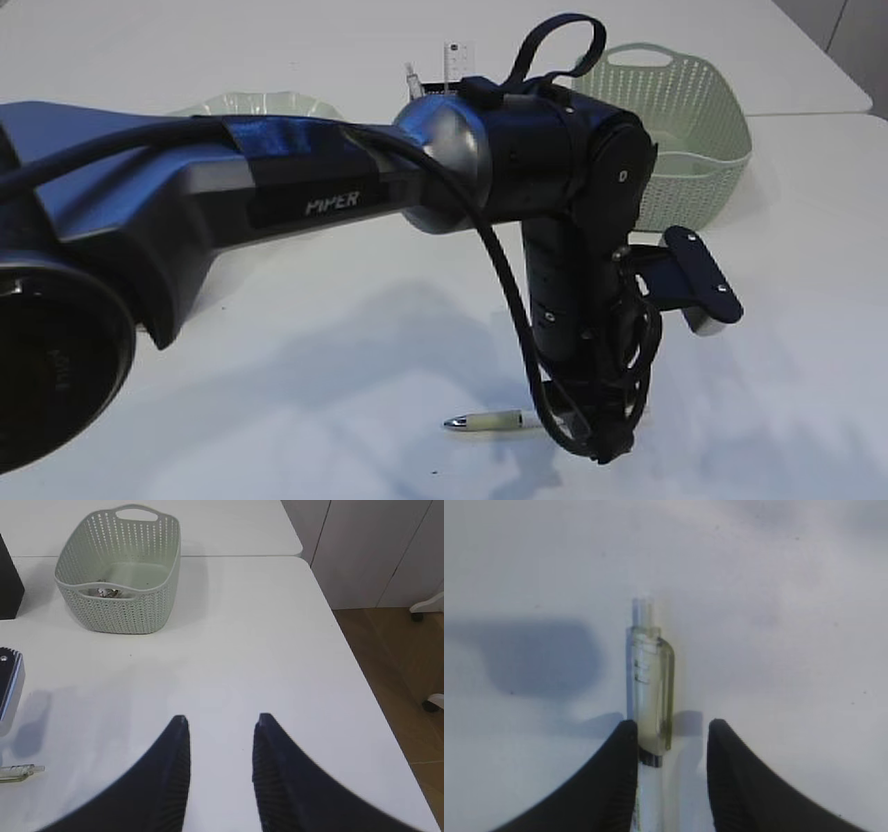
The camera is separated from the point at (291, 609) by 22.0 in.
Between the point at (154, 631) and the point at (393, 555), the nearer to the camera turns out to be the point at (154, 631).
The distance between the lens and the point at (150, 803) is 2.7 in.
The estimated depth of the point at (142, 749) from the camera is 15.0 in.
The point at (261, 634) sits 20.2 in from the camera.
